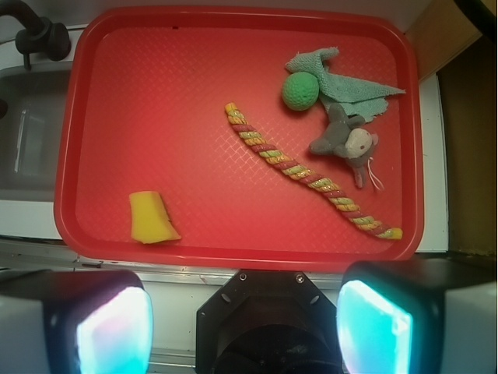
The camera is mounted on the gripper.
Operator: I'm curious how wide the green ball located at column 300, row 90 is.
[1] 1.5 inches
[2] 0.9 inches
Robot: [1] 1.5 inches
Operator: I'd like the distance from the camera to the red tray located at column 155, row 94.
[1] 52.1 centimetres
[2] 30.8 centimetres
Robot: [2] 30.8 centimetres
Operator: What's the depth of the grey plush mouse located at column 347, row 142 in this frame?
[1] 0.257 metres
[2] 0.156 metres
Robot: [1] 0.257 metres
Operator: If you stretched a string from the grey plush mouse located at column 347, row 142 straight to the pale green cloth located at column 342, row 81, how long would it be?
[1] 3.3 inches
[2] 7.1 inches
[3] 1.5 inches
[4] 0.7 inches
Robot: [1] 3.3 inches
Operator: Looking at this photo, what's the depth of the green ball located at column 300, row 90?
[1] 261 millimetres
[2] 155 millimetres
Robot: [1] 261 millimetres
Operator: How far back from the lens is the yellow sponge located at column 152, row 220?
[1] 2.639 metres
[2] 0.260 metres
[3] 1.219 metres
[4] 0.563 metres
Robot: [2] 0.260 metres
